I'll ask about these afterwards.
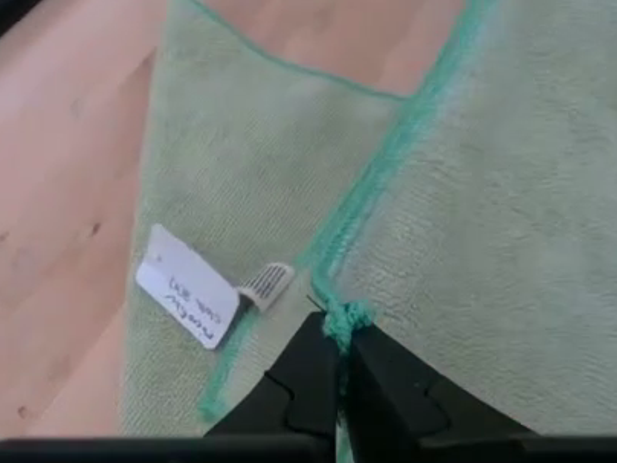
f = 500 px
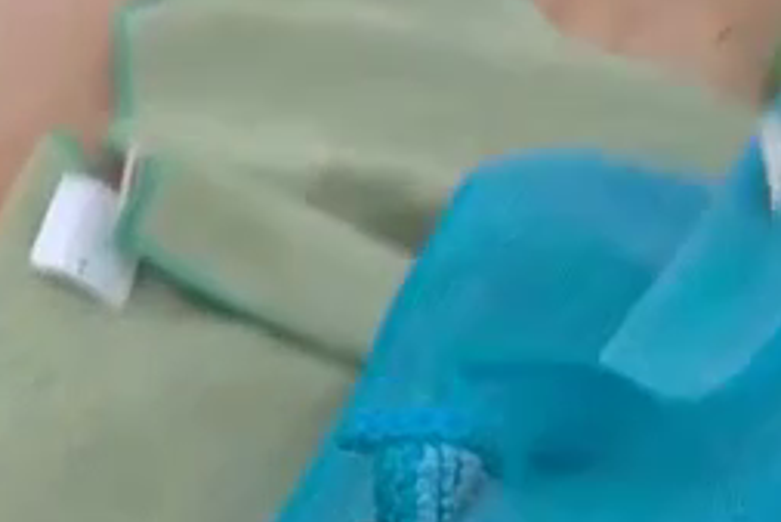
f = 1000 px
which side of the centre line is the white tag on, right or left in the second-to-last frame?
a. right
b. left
b
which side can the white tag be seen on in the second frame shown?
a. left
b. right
a
